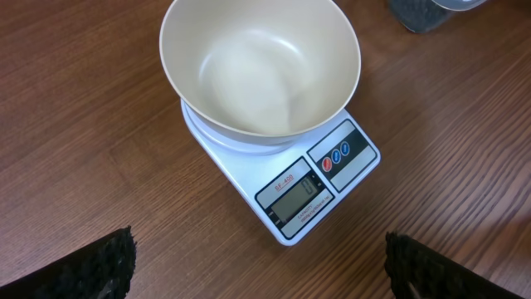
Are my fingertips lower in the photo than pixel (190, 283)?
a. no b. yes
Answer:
a. no
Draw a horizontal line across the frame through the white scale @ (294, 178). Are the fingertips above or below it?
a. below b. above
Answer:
a. below
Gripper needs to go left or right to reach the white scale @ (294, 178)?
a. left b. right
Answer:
b. right
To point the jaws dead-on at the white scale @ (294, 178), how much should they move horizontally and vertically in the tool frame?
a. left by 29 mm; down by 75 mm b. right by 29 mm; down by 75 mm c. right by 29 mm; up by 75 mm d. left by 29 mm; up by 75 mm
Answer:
b. right by 29 mm; down by 75 mm
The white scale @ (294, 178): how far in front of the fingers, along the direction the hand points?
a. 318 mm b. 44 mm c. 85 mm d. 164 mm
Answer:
d. 164 mm
